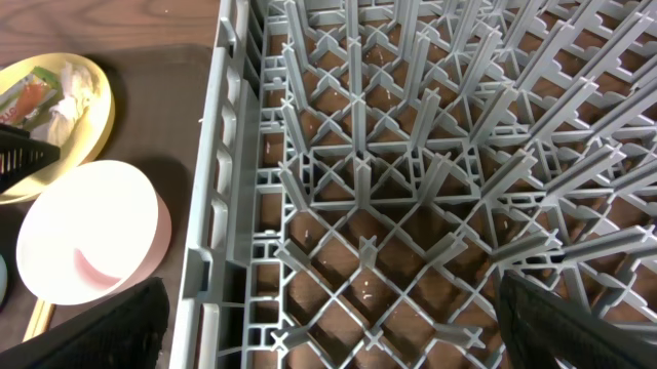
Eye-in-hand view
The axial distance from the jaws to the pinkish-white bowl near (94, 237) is 0.187 m.
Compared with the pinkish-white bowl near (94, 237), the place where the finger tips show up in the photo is lower.
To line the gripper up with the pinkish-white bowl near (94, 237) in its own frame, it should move 0.217 m left and 0.104 m down.
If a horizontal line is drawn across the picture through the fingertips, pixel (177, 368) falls below it.
